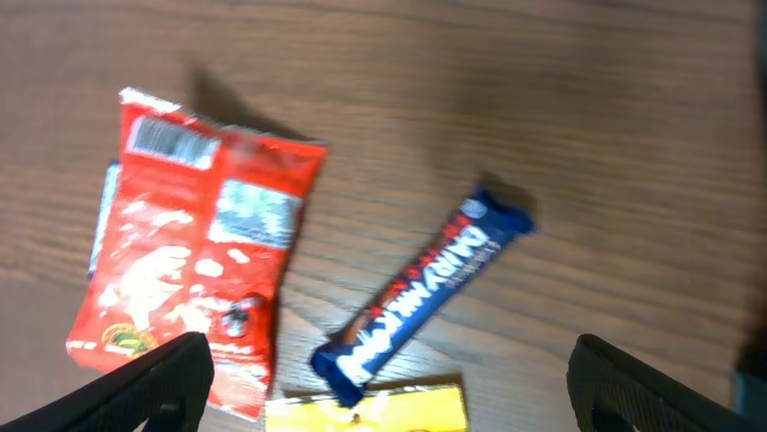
[request] If the red snack packet at (217, 180) and the dark blue packet at (485, 223) swapped places, which one would move leftward in the picture, the dark blue packet at (485, 223) or the red snack packet at (217, 180)?
[reply] The dark blue packet
[request] Looking at this photo, which side of the dark blue packet at (485, 223) holds the red snack packet at (217, 180), right or left?
[reply] Left
